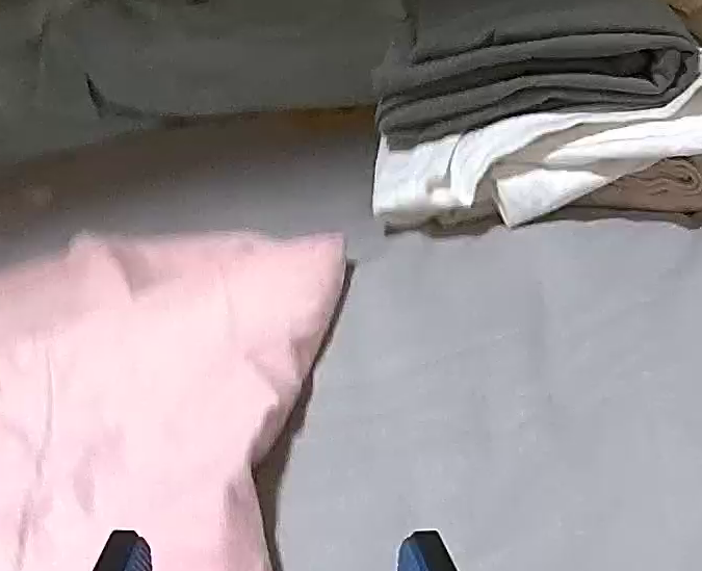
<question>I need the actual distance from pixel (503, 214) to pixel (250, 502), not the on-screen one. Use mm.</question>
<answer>~197 mm</answer>
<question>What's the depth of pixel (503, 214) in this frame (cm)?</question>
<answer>~30.4 cm</answer>
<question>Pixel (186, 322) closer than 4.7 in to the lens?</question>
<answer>no</answer>
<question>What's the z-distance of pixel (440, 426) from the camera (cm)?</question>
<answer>~19.9 cm</answer>
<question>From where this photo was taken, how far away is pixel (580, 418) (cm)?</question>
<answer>~19.2 cm</answer>
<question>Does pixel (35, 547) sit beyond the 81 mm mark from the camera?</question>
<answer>yes</answer>
